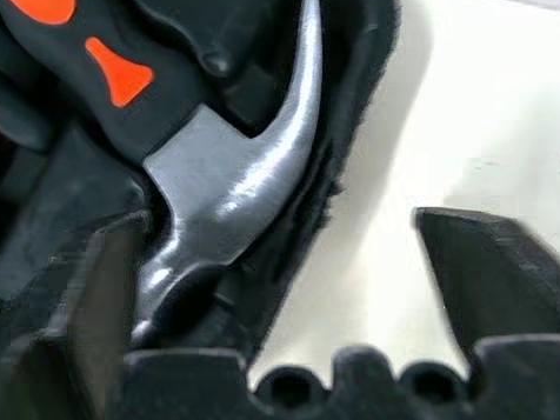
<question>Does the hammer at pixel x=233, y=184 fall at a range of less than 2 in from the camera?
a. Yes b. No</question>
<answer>b</answer>
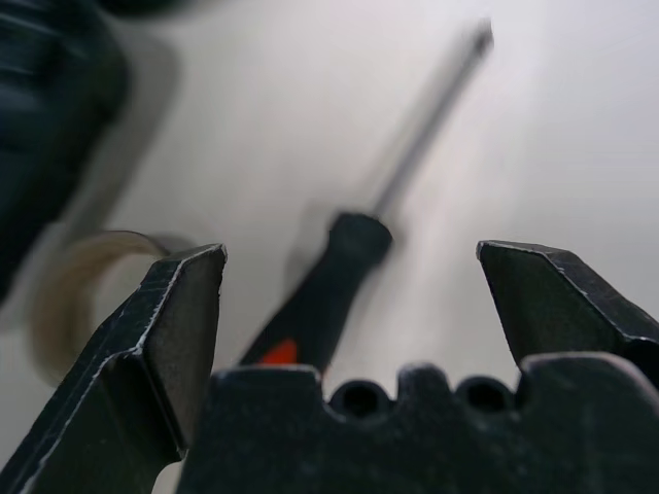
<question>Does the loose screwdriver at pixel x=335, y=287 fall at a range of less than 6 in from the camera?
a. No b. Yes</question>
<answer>b</answer>
